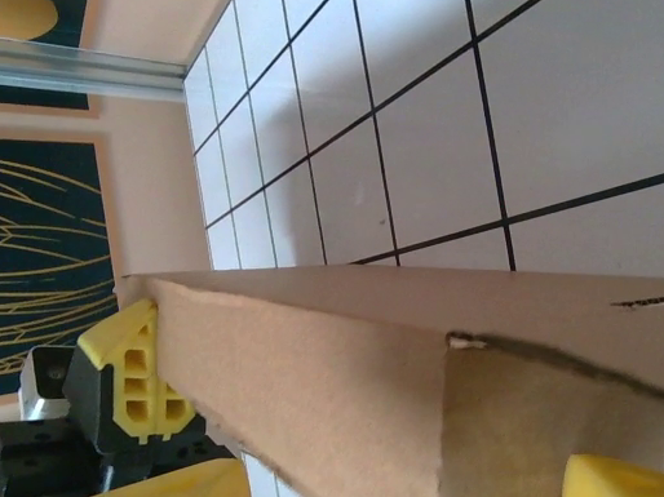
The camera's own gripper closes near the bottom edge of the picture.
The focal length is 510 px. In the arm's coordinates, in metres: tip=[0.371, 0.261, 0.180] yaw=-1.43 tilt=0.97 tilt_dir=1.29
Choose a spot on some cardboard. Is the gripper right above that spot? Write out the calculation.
Cardboard: at (423, 400)
Where the gripper would land: (408, 483)
Offset right in the image ≈ 0.002 m
Offset up in the image ≈ 0.016 m
Image right, in the arm's axes = (cos(yaw), sin(yaw)) = (cos(-1.43), sin(-1.43)) = (0.140, -0.990)
Image up, in the arm's axes = (-sin(yaw), cos(yaw)) = (0.990, 0.140)
Move = offset right × image right + offset up × image up = 0.002 × (0.140, -0.990) + 0.016 × (0.990, 0.140) = (0.016, 0.000) m
Target = tip + move = (0.371, 0.261) + (0.016, 0.000) = (0.387, 0.261) m
Length of the move = √(0.016² + 0.000²) = 0.016 m
Lined up (within 0.02 m)? 0.016 < 0.02, so yes
